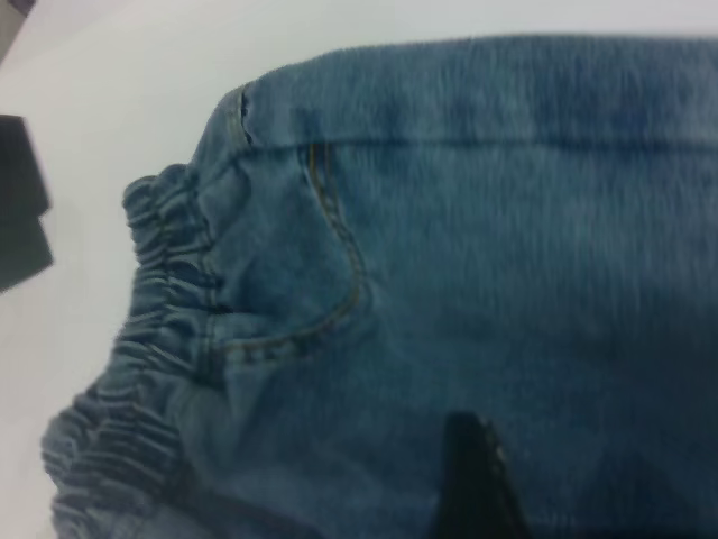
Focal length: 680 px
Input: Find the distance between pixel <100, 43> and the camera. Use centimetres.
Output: 48.8 cm.
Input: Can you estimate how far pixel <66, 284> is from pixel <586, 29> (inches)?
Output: 12.2 in.
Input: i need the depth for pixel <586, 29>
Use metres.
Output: 0.244 m.
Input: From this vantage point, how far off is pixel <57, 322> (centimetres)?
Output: 39.3 cm.
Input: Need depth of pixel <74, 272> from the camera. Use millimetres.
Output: 401 mm.
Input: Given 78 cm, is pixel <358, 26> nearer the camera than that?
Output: Yes.
